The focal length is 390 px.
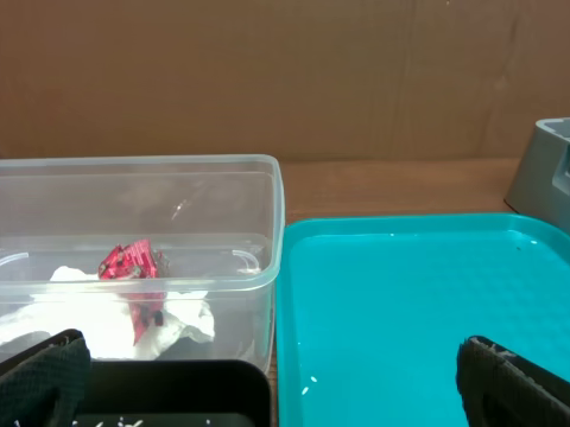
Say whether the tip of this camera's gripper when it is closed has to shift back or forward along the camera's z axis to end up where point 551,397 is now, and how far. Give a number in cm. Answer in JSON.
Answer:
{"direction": "back", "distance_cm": 2.9}

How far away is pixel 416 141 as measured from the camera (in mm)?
614

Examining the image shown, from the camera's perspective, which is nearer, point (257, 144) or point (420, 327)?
point (420, 327)

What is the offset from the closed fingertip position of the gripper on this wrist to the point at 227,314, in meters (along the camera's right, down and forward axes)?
(-0.031, 0.026, 0.134)

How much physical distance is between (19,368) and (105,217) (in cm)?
35.4

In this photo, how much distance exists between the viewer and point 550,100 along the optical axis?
582 millimetres

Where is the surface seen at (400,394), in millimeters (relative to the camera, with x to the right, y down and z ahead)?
(79, 123, 263)

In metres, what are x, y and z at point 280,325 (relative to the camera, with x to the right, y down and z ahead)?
(-0.003, 0.087, 0.298)

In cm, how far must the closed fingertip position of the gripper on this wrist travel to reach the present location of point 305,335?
22.2

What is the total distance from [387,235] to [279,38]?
0.311 meters

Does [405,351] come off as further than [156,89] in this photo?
No

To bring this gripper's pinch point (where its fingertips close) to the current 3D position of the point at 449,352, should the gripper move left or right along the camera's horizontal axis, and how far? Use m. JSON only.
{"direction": "right", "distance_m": 0.127}

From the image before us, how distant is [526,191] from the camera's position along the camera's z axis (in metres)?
0.459

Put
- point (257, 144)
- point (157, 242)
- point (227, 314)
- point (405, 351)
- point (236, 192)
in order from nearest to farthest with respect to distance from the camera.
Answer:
point (227, 314) < point (405, 351) < point (236, 192) < point (157, 242) < point (257, 144)

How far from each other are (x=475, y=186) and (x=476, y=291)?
0.234 metres

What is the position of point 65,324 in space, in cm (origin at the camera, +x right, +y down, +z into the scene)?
(-14.5, 7.4, 25.0)

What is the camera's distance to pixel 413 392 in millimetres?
264

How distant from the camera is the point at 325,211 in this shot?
48.3 centimetres

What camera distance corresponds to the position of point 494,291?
351mm

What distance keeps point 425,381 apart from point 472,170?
406 mm

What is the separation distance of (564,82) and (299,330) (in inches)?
21.79

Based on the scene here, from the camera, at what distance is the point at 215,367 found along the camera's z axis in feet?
0.768

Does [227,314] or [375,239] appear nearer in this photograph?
[227,314]

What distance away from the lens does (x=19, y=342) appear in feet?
0.826

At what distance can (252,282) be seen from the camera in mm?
210

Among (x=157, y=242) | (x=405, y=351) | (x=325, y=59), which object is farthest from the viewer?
(x=325, y=59)

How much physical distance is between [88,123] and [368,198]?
1.465 ft
